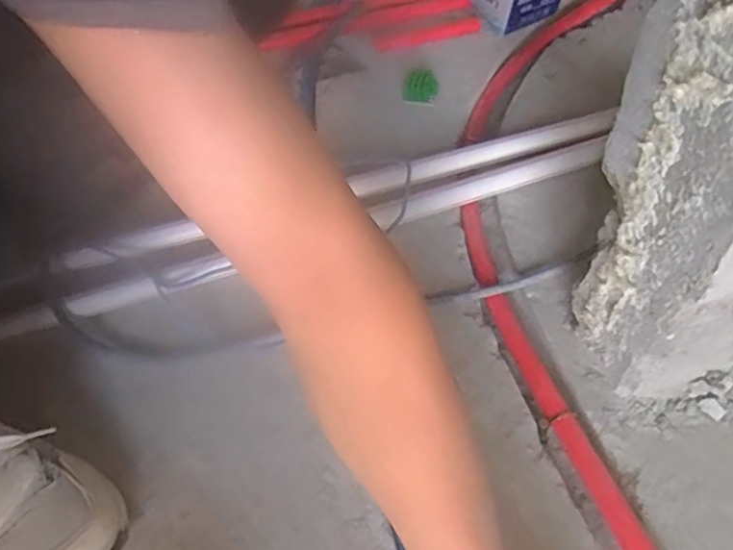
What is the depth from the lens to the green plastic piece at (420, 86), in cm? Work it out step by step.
Edges: (402, 86), (439, 86)
Real span parallel to the image plane ~ 4.7 cm
Apparent span = 439 - 402 = 37 px
Focal length ~ 580 px
Distance from the camera = focal length * real span / apparent span = 580 * 4.7 / 37 = 73.7 cm
